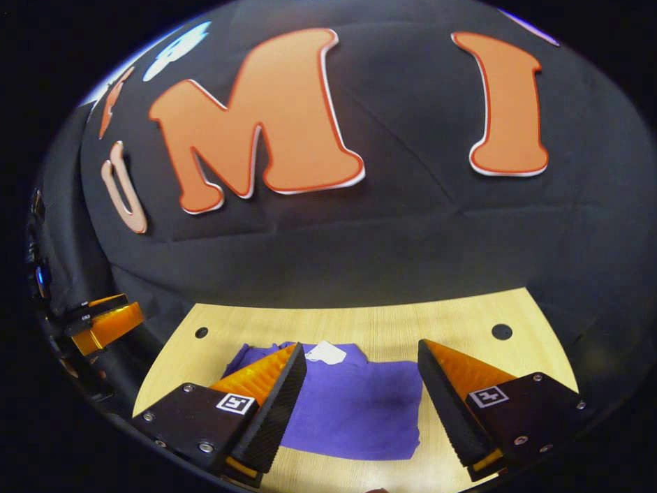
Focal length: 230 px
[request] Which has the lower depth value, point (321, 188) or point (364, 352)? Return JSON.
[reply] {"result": "point (321, 188)"}
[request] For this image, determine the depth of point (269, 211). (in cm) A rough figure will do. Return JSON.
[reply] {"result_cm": 37}
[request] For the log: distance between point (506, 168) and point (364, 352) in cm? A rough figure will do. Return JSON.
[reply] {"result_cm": 49}
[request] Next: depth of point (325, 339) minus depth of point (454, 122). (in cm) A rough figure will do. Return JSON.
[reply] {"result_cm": 28}
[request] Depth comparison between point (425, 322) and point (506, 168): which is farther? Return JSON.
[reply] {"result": "point (425, 322)"}
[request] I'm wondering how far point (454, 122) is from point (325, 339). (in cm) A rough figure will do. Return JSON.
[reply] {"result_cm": 55}
